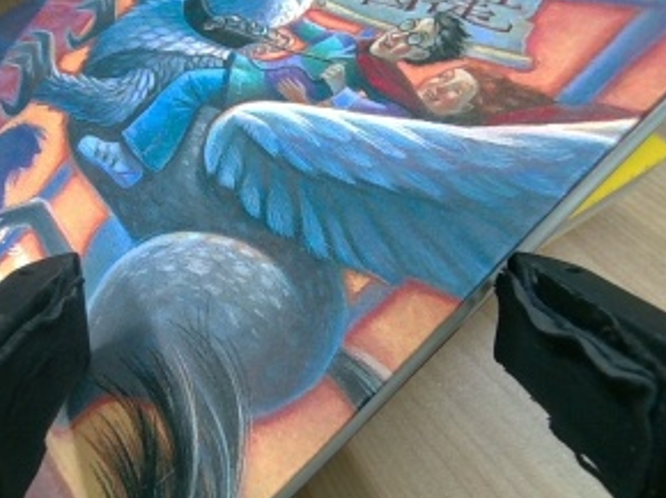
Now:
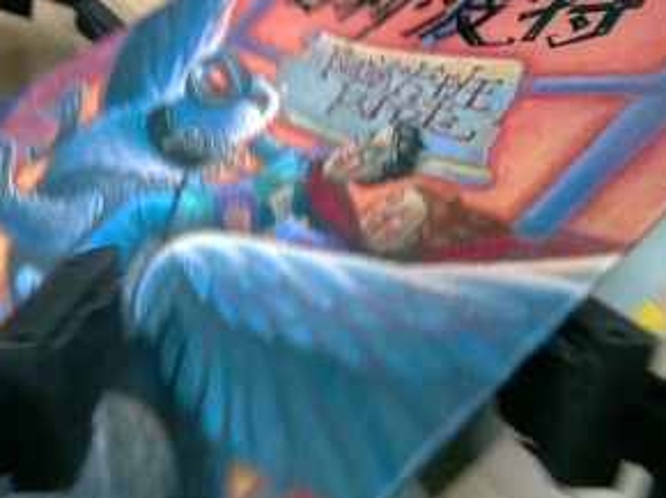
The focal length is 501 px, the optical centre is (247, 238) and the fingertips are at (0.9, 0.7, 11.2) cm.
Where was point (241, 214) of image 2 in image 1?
[296, 85]
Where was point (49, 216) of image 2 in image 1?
[101, 92]
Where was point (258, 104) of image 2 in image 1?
out of view
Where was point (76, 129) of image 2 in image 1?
[114, 19]
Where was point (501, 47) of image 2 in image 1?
out of view
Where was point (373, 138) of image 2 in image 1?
[414, 25]
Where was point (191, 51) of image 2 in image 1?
out of view
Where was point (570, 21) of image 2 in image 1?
out of view
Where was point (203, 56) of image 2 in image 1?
out of view
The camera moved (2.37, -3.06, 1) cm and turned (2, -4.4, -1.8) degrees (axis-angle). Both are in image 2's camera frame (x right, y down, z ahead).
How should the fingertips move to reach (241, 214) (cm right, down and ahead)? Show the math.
Match in image 1: (296, 85)
Lens distortion: small
Corrected for the turn = (296, 85) rotated by (-2, 4.4, 1.8) degrees = (339, 105)
Shift in y = 105 − 214 = -109 px
Pixels from centre = 105 − 238 = -133 px
Depth = (focal length × move down − pixels from centre × move ahead) ÷ shift = (501 × (-3.06) − (-133) × 1) ÷ (-109) = (-1533.06 − (-133)) ÷ (-109) = -1400.06 ÷ (-109) = 12.8 cm
Right of the camera = (x − centre x) × depth ÷ focal length = (241 − 247) × 12.8 ÷ 501 = -0.2 cm
Down from the camera = (y − centre y) × depth ÷ focal length = (214 − 238) × 12.8 ÷ 501 = -0.6 cm
Offset = (right, down, depth) − fingertips = (-0.2, -0.6, 12.8) − (0.9, 0.7, 11.2) = (-1.1, -1.3, 1.6) cm
Between the fingers? no
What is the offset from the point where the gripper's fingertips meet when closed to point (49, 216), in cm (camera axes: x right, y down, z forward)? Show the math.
Match in image 1: (101, 92)
Lens distortion: small
Corrected for the turn = (101, 92) rotated by (-2, 4.4, 1.8) degrees = (147, 110)
Shift in y = 110 − 216 = -106 px
Pixels from centre = 110 − 238 = -128 px
Depth = (focal length × move down − pixels from centre × move ahead) ÷ shift = (501 × (-3.06) − (-128) × 1) ÷ (-106) = (-1533.06 − (-128)) ÷ (-106) = -1405.06 ÷ (-106) = 13.3 cm
Right of the camera = (x − centre x) × depth ÷ focal length = (49 − 247) × 13.3 ÷ 501 = -5.3 cm
Down from the camera = (y − centre y) × depth ÷ focal length = (216 − 238) × 13.3 ÷ 501 = -0.6 cm
Offset = (right, down, depth) − fingertips = (-5.3, -0.6, 13.3) − (0.9, 0.7, 11.2) = (-6.2, -1.3, 2.1) cm
Between the fingers? no
